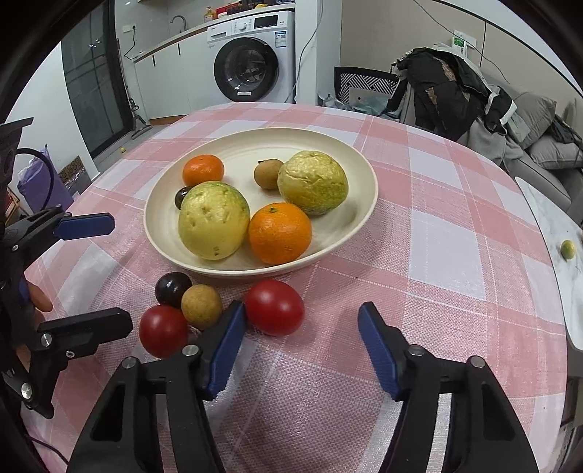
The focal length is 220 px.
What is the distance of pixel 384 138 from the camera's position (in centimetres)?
28.0

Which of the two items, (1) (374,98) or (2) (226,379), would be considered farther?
(1) (374,98)

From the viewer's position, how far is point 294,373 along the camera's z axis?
0.348 feet

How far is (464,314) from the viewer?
12.1 cm

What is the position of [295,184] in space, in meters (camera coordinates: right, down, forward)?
(-0.004, -0.043, 0.138)

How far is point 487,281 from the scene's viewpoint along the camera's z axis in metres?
0.135

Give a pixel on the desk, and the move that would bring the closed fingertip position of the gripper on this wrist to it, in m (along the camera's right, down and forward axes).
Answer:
(437, 255), offset (0.105, -0.034, 0.023)

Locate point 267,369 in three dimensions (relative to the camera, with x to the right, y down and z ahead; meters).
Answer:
(-0.019, 0.063, 0.107)

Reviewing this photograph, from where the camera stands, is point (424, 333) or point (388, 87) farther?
point (388, 87)

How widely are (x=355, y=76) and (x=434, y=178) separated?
1575 mm

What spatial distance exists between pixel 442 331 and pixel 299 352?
3.58 inches

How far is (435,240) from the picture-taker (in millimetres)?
162

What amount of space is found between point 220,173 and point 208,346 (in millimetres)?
157

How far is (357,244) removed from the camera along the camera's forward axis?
6.26 inches

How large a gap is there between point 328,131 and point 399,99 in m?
1.161

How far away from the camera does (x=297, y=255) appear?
0.130 meters

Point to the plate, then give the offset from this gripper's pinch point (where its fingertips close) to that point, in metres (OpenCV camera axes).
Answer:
(368, 204), offset (0.045, -0.070, 0.020)

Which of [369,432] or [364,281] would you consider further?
[364,281]

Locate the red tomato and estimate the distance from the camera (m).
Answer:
(274, 306), 0.104 m

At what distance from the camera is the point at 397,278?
141 mm
